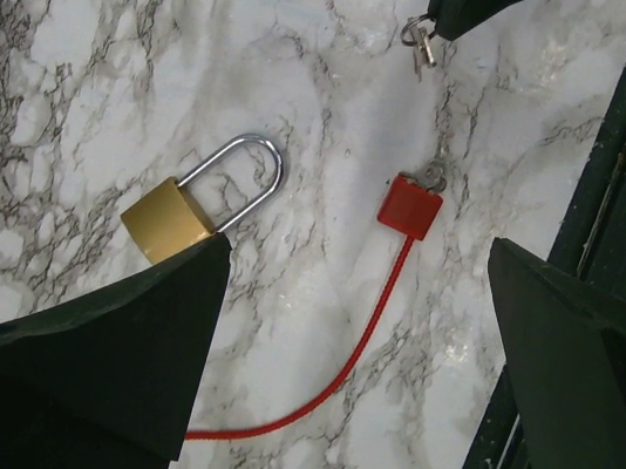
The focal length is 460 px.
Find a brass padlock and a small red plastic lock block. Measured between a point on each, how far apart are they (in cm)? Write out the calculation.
Brass padlock: at (168, 222), depth ~ 30.0 cm
Small red plastic lock block: at (410, 208), depth ~ 28.9 cm
Offset in the image plane ~ 15.8 cm
Depth offset = 30.0 - 28.9 = 1.1 cm
Total distance = sqrt(offset in the image plane**2 + depth offset**2) = sqrt(15.8**2 + 1.1**2) = 15.8 cm
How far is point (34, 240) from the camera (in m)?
0.325
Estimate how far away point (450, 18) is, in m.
0.181
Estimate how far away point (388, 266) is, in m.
0.313
